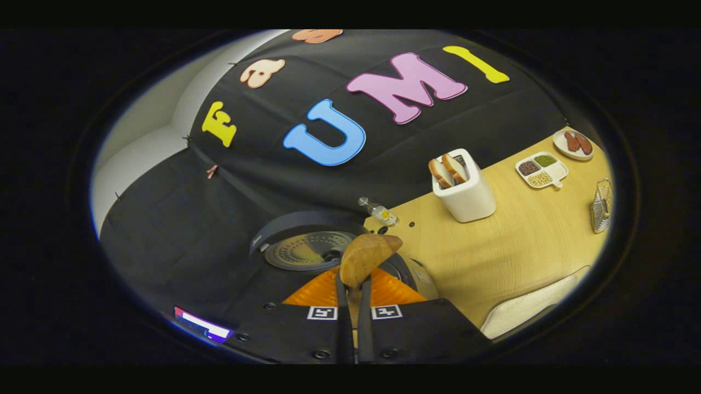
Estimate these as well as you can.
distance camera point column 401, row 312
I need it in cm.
6.5 centimeters
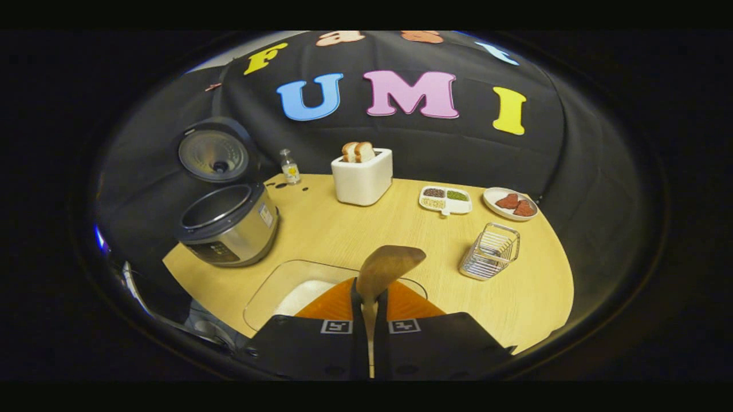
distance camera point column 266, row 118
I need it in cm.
61.4 centimeters
